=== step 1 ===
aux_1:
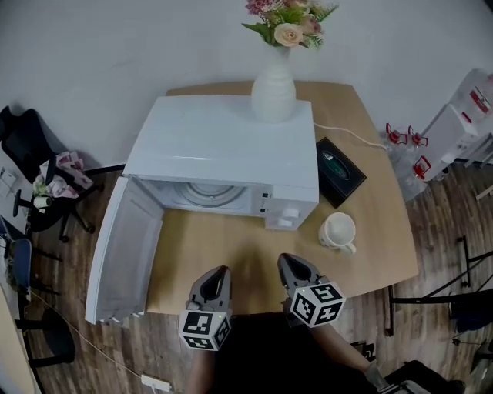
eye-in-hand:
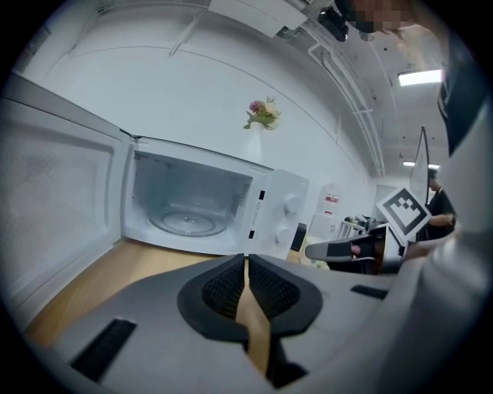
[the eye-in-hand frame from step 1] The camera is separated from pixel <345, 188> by 205 cm.
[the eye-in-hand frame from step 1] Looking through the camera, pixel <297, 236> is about 43 cm away.
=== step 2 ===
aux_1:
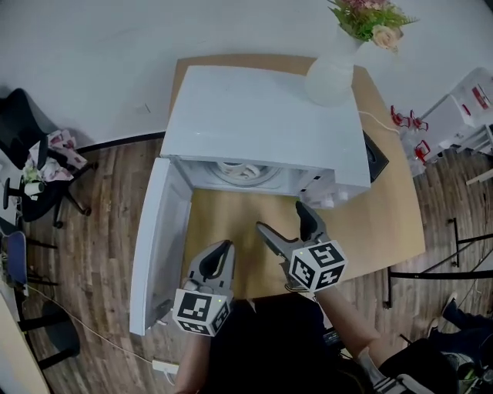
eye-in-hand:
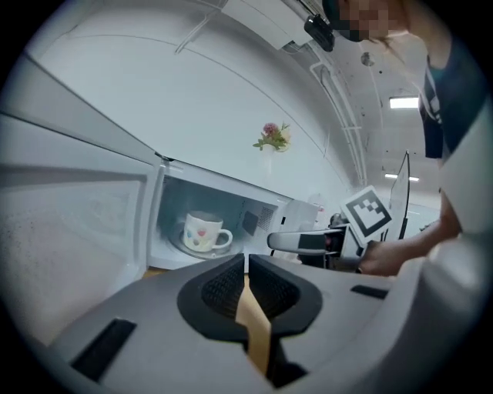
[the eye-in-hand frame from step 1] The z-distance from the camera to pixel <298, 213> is 28 cm.
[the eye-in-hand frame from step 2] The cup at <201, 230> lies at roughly 26 cm from the camera.
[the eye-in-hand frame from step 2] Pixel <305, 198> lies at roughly 178 cm from the camera.
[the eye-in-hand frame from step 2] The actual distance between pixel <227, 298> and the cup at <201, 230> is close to 21 cm.
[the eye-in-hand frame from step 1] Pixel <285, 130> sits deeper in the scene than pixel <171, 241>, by 96 cm.
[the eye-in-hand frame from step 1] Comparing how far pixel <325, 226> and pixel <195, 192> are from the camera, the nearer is pixel <195, 192>.
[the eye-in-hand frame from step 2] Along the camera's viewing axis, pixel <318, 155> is 185 cm out.
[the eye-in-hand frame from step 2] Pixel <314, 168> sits 181 cm from the camera.
